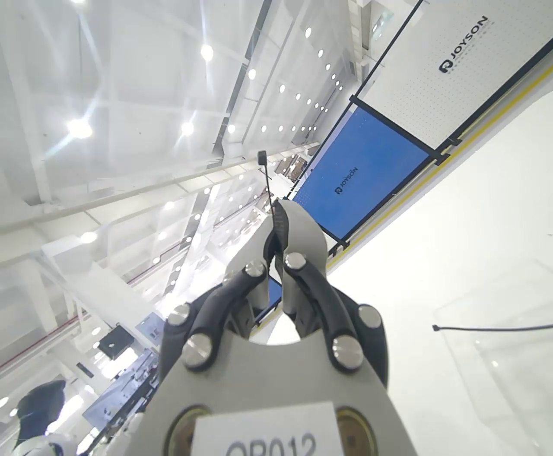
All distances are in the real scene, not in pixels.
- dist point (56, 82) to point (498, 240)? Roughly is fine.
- About 7.1 m.
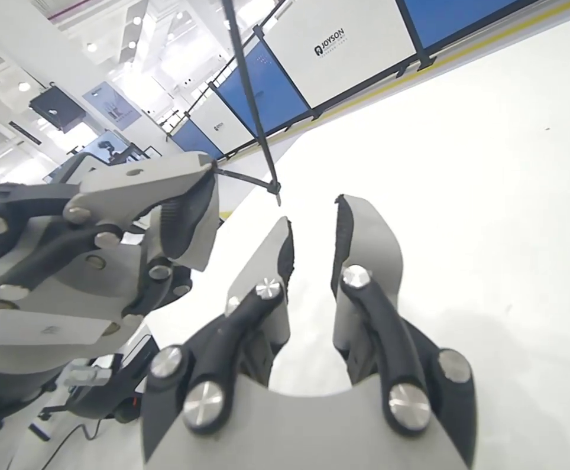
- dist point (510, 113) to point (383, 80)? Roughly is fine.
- About 2.7 m.
